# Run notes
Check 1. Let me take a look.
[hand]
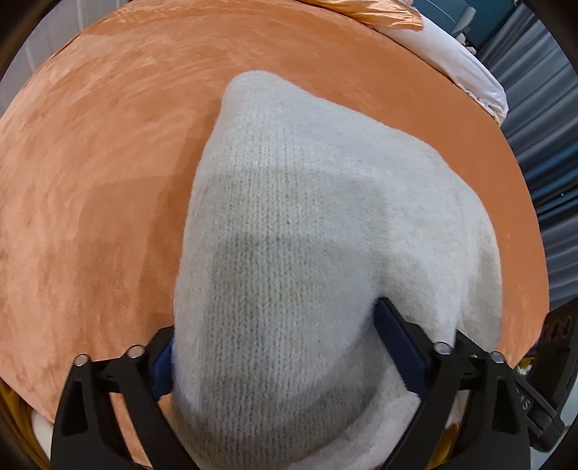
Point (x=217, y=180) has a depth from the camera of 9.0 cm.
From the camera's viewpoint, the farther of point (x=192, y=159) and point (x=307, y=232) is point (x=192, y=159).
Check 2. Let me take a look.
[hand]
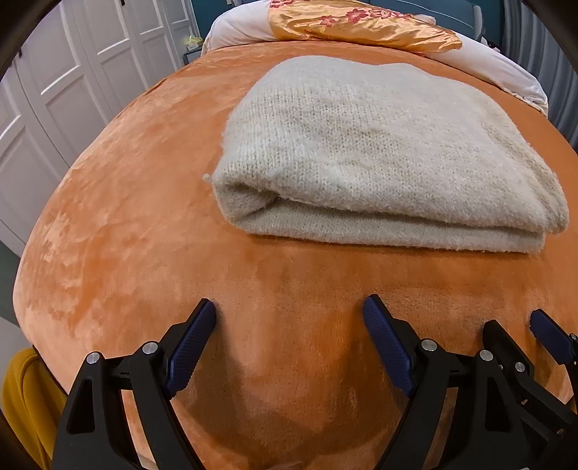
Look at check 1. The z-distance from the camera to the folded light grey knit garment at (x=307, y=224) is 9.4 cm.
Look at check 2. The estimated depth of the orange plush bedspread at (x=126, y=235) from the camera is 14.2 cm.
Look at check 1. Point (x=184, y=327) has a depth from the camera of 7.5 cm.
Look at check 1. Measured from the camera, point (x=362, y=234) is 10.7 cm away.
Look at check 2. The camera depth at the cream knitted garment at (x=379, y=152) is 8.9 cm.
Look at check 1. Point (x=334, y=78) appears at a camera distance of 23.6 cm.
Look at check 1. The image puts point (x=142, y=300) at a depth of 11.7 cm.
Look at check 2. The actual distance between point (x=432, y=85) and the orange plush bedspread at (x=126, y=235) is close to 28.9 cm.
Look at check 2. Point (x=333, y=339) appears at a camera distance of 9.8 cm.
